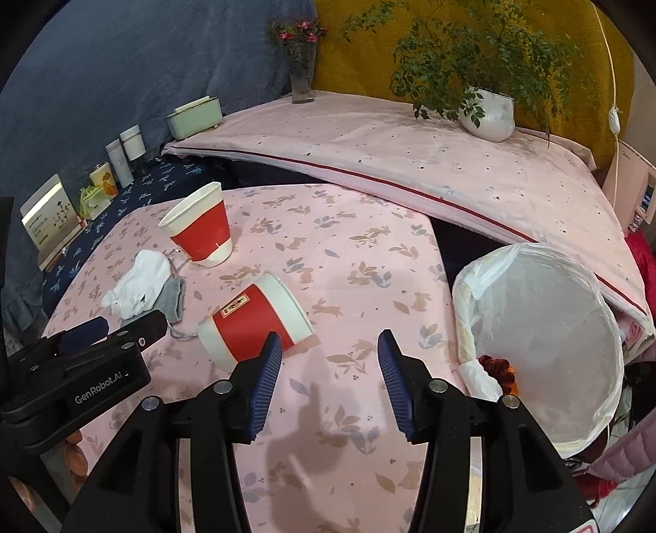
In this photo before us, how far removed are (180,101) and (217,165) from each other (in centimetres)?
41.8

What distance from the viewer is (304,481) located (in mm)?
138

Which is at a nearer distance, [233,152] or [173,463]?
[173,463]

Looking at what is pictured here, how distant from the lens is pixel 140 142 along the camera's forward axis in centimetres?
64.9

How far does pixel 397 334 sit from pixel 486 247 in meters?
0.21

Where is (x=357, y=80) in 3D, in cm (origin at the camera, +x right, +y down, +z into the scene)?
(12.0, -84.9, 86.0)

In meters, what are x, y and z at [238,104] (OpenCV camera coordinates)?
(-0.405, -0.762, 0.893)

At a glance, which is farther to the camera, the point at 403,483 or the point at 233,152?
the point at 233,152

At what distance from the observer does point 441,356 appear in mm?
194

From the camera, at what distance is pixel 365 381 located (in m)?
0.19

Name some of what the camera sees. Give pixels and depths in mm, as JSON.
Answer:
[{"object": "bin", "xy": [463, 320], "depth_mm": 197}]

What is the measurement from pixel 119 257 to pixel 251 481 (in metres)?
0.44

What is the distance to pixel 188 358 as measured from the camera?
0.21 meters

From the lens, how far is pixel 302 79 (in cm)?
83.2

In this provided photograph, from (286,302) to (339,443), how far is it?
11.8 cm

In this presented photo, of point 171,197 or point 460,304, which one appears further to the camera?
point 171,197

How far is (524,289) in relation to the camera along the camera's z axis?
0.932 ft

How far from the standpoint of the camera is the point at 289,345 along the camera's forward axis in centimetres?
19.8
